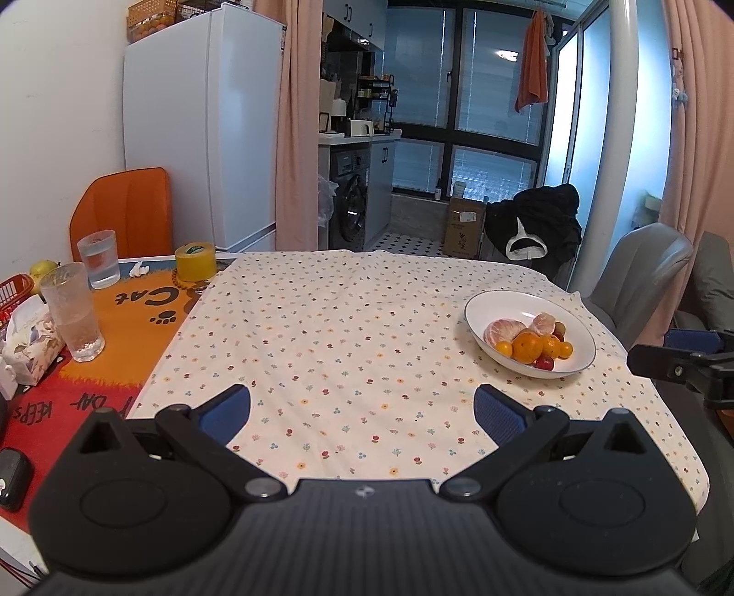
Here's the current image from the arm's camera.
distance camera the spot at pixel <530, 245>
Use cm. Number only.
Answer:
128
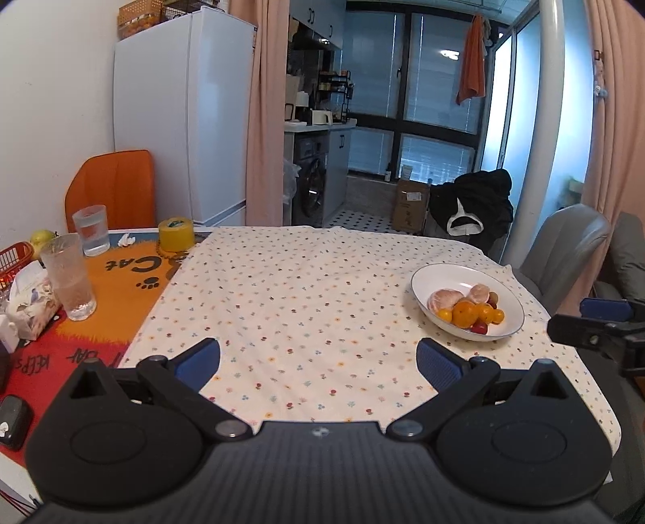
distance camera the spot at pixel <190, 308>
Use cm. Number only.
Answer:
43
